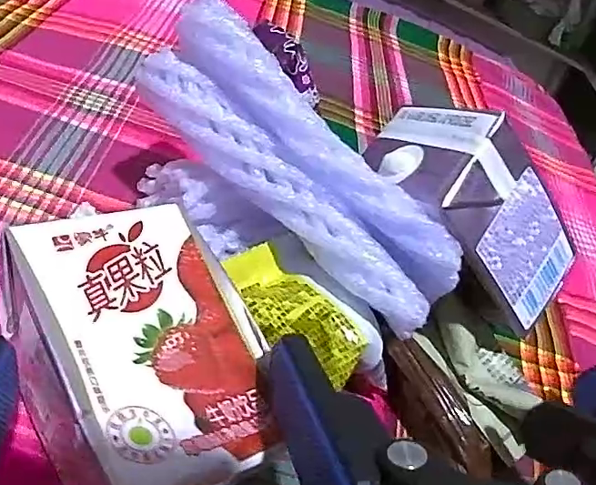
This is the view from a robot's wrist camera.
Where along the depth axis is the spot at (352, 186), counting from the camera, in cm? 15.4 cm
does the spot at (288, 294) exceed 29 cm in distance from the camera no
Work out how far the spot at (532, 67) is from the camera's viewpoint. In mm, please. 1271 mm
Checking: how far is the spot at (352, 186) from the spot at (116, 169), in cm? 9.9 cm
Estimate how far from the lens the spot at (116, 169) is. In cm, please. 20.4 cm
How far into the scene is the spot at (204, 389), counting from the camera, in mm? 117 mm
